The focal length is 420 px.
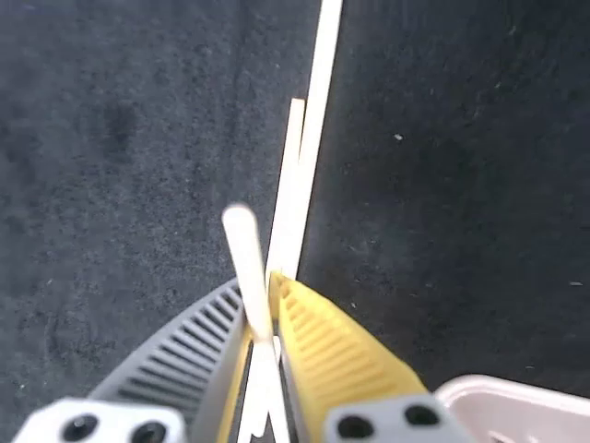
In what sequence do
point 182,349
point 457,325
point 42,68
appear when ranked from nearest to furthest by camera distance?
point 182,349 → point 42,68 → point 457,325

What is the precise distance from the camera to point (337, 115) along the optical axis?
131 mm

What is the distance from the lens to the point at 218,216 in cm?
14.8

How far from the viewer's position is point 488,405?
0.183 m

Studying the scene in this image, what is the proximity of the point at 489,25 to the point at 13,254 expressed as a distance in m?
0.176

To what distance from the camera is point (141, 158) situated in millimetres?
138

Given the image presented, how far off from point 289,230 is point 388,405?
81 mm

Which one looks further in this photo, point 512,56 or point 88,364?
point 88,364

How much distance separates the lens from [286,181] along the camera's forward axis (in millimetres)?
141

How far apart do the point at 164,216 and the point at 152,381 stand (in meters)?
0.073

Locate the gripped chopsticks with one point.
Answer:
(310,139)

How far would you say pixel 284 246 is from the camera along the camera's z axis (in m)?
0.153

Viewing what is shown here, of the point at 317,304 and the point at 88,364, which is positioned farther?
the point at 88,364

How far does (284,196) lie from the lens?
14.4 centimetres

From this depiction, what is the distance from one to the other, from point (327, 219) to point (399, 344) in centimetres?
6.6

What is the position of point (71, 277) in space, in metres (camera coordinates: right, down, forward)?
(-0.081, 0.023, 0.161)

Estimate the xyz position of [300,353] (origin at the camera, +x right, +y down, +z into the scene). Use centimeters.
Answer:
(0.4, 3.2, 9.7)

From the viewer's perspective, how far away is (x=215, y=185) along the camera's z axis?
0.143 metres
